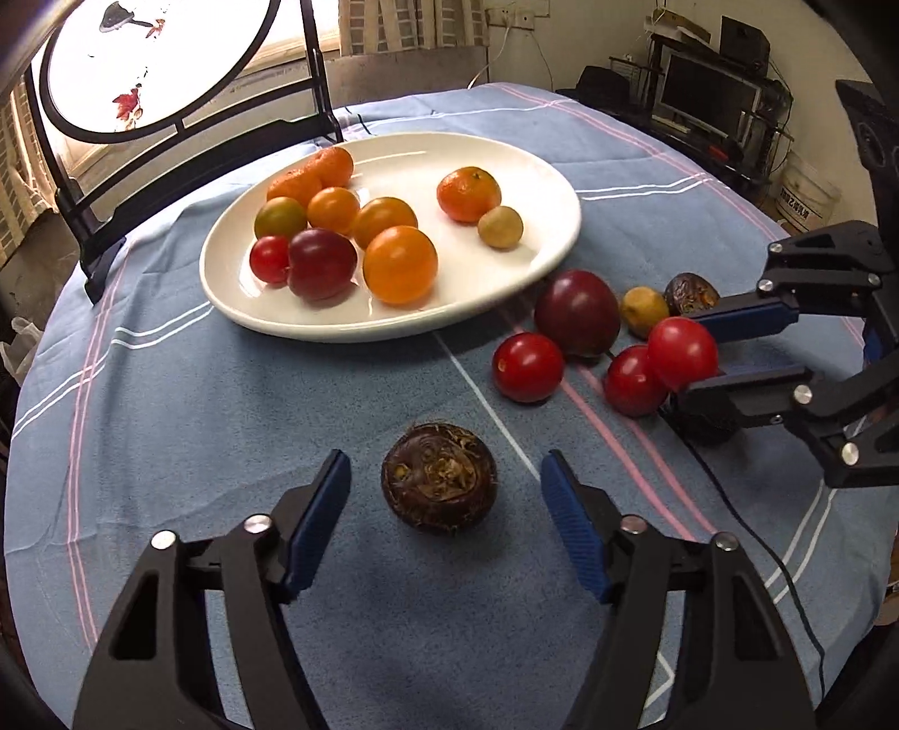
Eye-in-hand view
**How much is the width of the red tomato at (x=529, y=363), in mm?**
~30mm

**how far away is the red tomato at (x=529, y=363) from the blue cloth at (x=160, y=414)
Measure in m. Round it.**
~0.20m

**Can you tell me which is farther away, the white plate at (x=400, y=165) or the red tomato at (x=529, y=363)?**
the white plate

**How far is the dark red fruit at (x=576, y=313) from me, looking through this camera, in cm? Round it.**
~14cm

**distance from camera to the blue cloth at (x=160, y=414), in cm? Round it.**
~15cm

